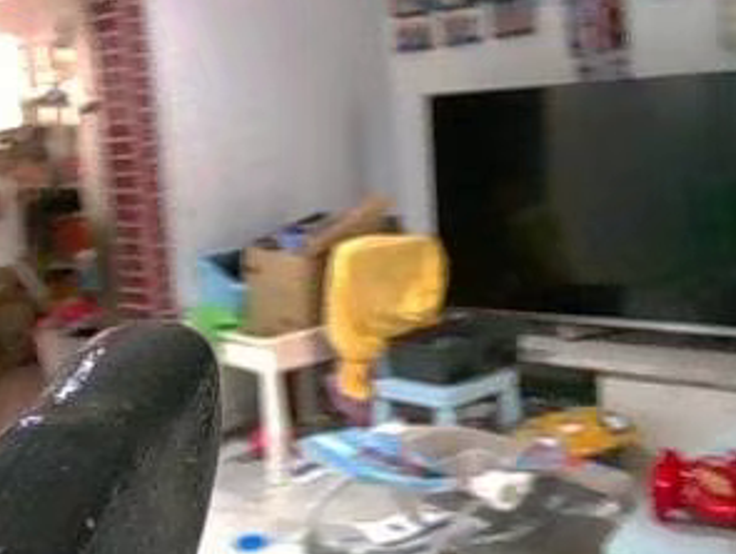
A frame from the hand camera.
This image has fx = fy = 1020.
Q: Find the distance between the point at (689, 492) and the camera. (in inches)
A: Looks like 42.2 inches.
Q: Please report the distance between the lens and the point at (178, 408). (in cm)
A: It's 8.7 centimeters away.
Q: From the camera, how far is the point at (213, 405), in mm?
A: 99 millimeters from the camera.
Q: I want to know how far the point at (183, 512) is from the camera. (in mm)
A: 88 millimeters, roughly.
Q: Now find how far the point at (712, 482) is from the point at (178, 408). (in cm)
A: That's roughly 107.4 centimeters.
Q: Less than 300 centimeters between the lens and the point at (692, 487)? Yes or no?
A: yes
